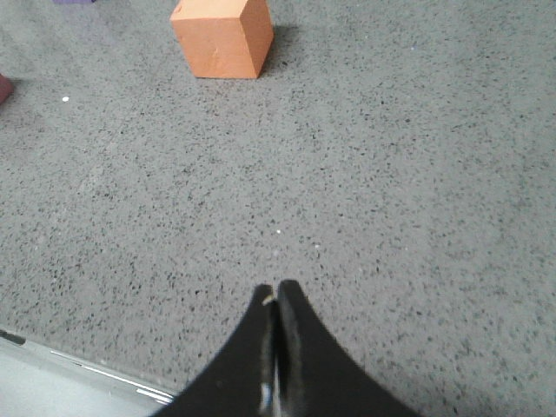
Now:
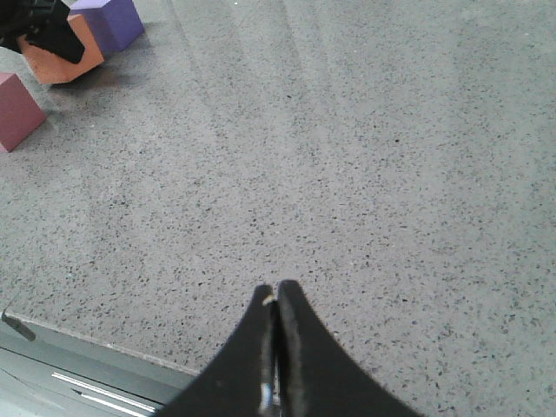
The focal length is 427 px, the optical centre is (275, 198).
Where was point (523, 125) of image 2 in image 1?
[547, 102]
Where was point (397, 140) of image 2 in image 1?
[408, 120]
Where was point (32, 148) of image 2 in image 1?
[1, 126]
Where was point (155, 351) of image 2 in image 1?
[152, 369]
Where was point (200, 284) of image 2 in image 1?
[197, 292]
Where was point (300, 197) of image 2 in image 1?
[301, 190]
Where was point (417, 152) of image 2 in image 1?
[430, 135]
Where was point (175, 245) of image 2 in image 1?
[167, 246]
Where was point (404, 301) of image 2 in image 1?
[418, 313]
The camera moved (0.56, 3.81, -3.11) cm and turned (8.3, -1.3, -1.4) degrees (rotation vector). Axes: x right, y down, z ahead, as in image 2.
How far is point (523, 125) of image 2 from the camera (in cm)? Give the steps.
In image 1: (547, 102)
Lens distortion: small
Corrected for the turn = (547, 102) rotated by (-8.3, 1.3, 1.4) degrees = (557, 171)
Disparity in y = 171 - 125 = 46 px
Pixels from centre = 171 - 198 = -27 px
Depth = (focal length · move down - pixels from centre · move ahead) / disparity = (427 · 3.81 - (-27) · (-3.11)) / 46 = (1626.87 - 83.97) / 46 = 1542.9 / 46 = 33.5 cm
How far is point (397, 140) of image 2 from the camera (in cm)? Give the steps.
In image 1: (408, 120)
Lens distortion: small
Corrected for the turn = (408, 120) rotated by (-8.3, 1.3, 1.4) degrees = (418, 186)
Disparity in y = 186 - 140 = 46 px
Pixels from centre = 186 - 198 = -12 px
Depth = (focal length · move down - pixels from centre · move ahead) / disparity = (427 · 3.81 - (-12) · (-3.11)) / 46 = (1626.87 - 37.32) / 46 = 1589.55 / 46 = 34.6 cm
